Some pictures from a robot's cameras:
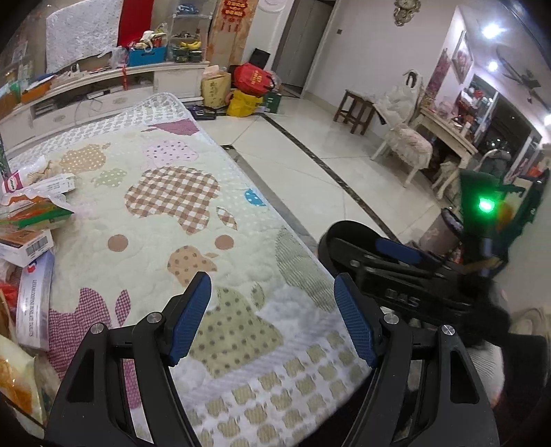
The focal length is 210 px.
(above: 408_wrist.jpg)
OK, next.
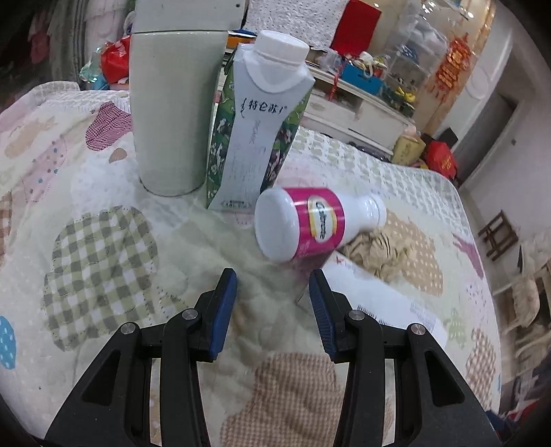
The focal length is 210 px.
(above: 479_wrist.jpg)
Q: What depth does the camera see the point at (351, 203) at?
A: It's 150mm away.
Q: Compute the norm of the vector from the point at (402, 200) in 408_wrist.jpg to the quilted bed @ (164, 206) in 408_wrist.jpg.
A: Looks like 1803mm.
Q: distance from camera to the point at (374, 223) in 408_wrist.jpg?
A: 1214mm, roughly.
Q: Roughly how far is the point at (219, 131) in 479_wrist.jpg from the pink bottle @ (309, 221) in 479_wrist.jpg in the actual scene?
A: ~76mm
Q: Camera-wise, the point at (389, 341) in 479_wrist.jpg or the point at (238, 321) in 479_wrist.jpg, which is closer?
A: The point at (389, 341) in 479_wrist.jpg is closest.
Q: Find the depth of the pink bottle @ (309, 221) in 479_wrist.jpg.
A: Looks like 124mm.
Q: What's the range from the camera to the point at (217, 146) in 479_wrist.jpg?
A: 122mm or so.
